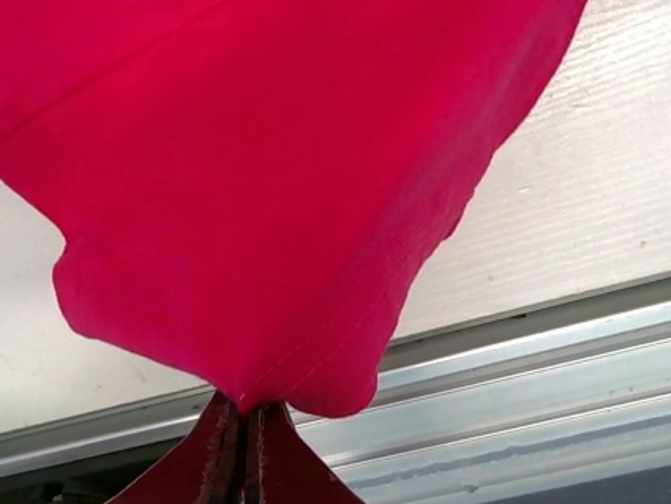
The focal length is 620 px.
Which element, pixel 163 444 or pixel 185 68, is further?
pixel 163 444

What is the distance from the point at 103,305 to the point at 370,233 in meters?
0.100

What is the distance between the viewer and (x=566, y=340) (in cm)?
25.9

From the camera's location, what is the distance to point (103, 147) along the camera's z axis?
0.680ft

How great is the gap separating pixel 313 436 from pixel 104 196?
14.0 cm

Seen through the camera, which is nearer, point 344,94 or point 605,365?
point 344,94

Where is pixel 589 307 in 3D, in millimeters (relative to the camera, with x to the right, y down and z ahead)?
(104, 23, 259)

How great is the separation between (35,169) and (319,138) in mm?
102

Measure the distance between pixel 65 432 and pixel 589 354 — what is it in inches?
9.27

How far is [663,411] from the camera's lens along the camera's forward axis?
0.275 m

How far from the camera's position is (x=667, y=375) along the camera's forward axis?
26.8 cm

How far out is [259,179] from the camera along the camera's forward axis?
20.8cm

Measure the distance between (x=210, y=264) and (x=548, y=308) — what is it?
0.463 ft

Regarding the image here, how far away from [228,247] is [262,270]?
0.015 meters

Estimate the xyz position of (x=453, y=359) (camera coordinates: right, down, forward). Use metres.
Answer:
(0.049, 0.045, 0.261)

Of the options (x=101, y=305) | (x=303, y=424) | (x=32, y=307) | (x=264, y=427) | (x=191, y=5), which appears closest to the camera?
(x=264, y=427)

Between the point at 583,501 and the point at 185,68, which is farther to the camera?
the point at 583,501

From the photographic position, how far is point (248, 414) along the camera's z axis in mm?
116

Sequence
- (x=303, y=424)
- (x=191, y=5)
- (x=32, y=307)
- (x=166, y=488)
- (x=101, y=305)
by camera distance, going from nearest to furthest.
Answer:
(x=166, y=488) → (x=191, y=5) → (x=101, y=305) → (x=32, y=307) → (x=303, y=424)

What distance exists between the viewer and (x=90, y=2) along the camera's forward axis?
192mm

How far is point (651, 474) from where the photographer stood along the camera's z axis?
11.37 inches

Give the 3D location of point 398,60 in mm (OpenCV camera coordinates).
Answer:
(19, -59, 197)

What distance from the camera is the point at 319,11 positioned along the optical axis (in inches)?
7.60
